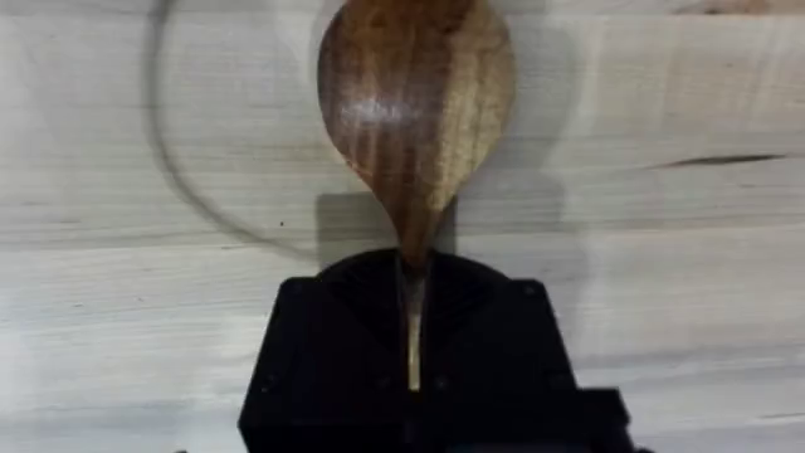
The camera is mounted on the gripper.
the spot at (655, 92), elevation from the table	0.0 centimetres
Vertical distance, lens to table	18.0 centimetres
